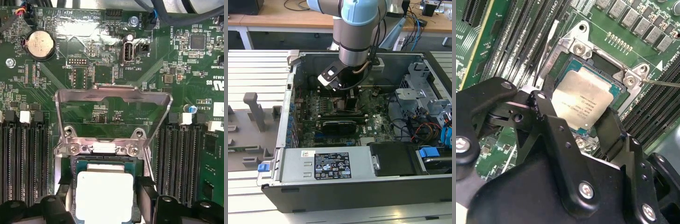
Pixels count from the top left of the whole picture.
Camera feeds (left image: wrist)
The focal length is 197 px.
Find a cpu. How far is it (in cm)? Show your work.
Position in the image: (105, 196)
Edges: (75, 193), (133, 194)
Size in pixels = √((133 − 75)² + (194 − 193)²) = 58 px
Real size ≈ 4.2 cm
Distance = focal length × real size / size in pixels = 197 × 4.2 / 58 = 14.3 cm
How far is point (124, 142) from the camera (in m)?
0.154
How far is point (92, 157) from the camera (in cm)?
15.4
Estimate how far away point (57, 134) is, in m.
0.157
